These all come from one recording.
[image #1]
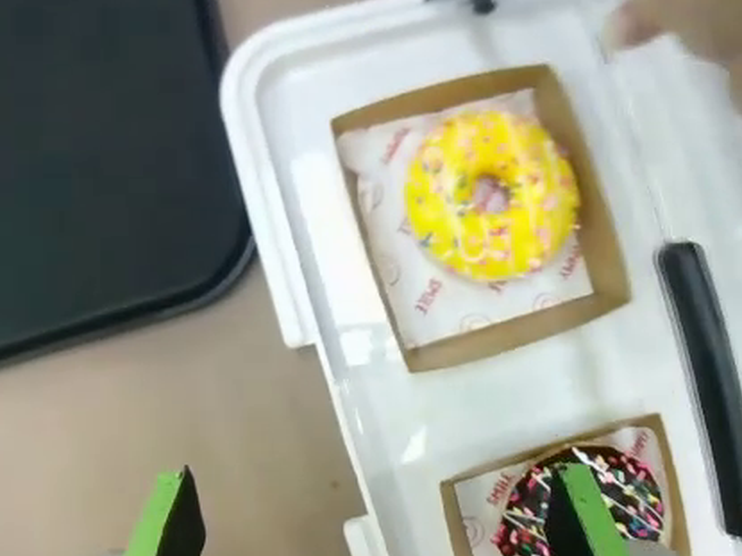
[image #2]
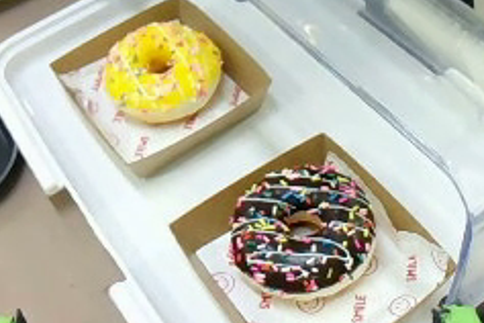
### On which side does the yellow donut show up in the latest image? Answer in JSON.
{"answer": "left"}

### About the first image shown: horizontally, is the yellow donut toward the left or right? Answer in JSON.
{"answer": "right"}

